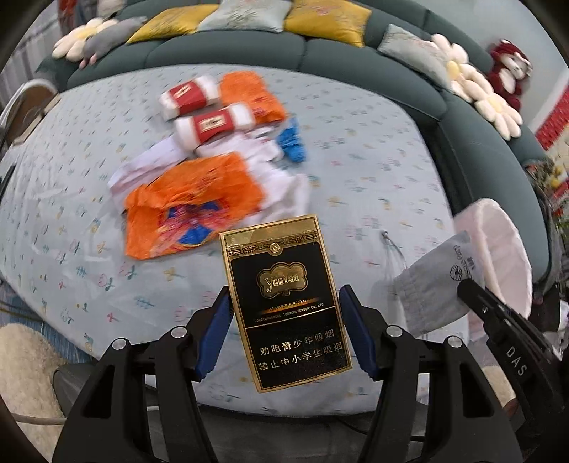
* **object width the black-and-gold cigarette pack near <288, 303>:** 5.4 cm
